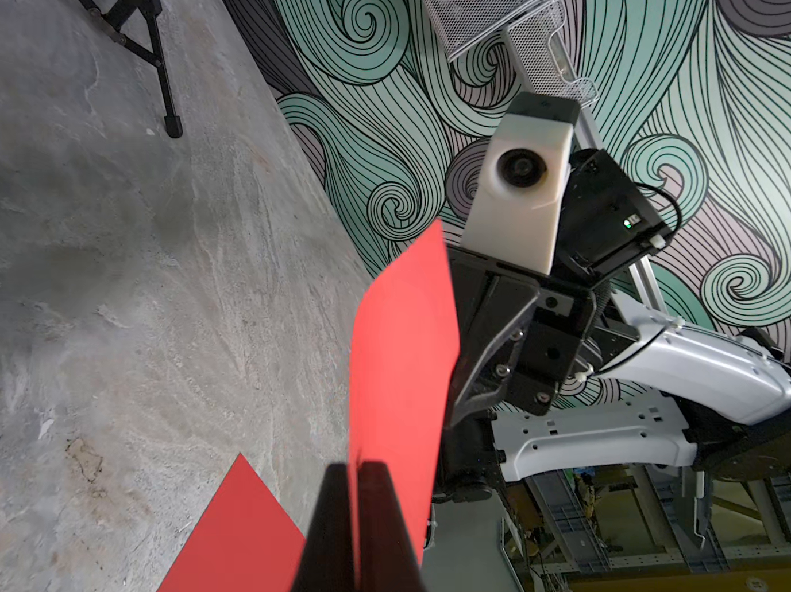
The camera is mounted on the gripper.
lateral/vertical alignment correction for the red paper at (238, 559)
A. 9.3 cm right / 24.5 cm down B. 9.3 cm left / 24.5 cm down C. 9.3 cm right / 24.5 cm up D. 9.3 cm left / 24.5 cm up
B. 9.3 cm left / 24.5 cm down
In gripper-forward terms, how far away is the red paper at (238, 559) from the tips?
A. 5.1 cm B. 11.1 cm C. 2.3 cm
B. 11.1 cm
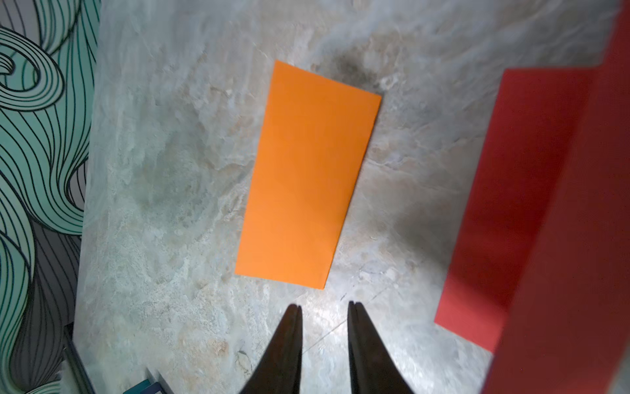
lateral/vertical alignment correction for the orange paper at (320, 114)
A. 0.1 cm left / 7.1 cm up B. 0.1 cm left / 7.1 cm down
A. 0.1 cm left / 7.1 cm up
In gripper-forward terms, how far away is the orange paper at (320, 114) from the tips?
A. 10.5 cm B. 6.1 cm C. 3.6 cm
B. 6.1 cm
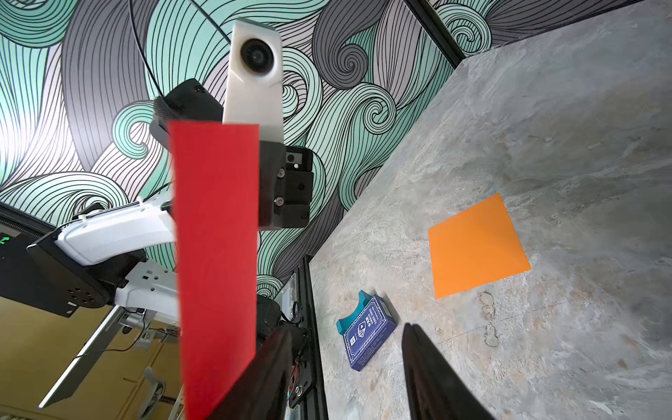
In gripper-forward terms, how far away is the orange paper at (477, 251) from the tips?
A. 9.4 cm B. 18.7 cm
B. 18.7 cm
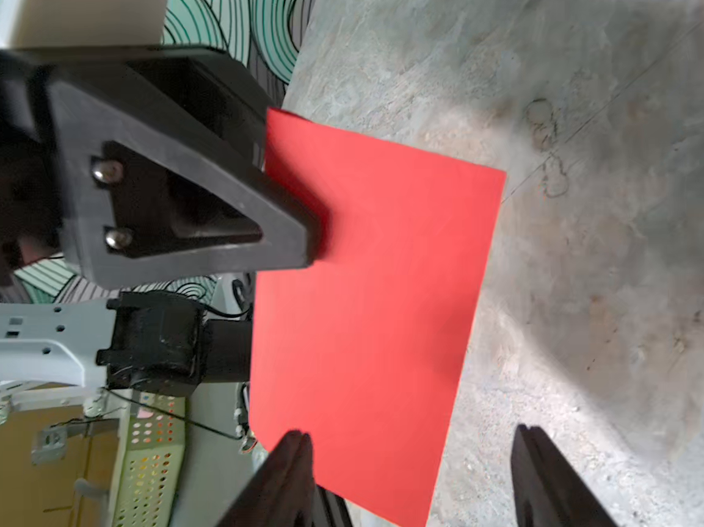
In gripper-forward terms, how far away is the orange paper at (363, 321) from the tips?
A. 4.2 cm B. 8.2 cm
A. 4.2 cm
